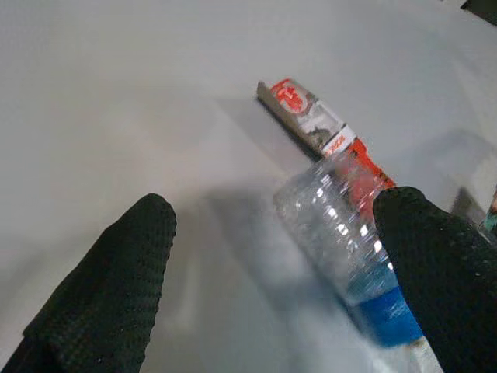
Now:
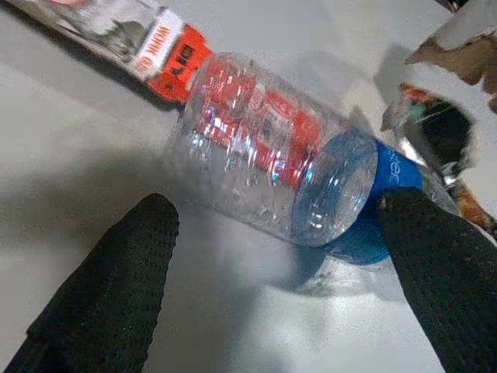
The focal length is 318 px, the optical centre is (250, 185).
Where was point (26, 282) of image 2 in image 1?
[262, 242]
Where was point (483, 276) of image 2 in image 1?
on the gripper
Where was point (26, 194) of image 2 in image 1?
[263, 197]
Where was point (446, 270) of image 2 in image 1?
on the gripper
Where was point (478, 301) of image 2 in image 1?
on the gripper
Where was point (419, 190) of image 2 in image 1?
on the gripper
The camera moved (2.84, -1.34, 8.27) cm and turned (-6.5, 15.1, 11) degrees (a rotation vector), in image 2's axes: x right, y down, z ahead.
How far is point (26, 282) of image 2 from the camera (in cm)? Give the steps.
In image 1: (262, 242)
Lens distortion: small
Without the rotation = (262, 242) rotated by (6.5, -15.1, -11) degrees = (185, 211)
Parallax in x = 185 - 26 = 159 px
Pixels from centre = 185 - 250 = -65 px
Depth = (focal length * move right - pixels from centre * move ahead) / parallax = (318 * 2.84 - (-65) * 8.27) / 159 = (903.12 - (-537.55)) / 159 = 1440.67 / 159 = 9.1 cm
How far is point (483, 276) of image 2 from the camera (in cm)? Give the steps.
In image 1: it moves with the camera, so can't triangulate
Depth by eye ≈ 6.2 cm
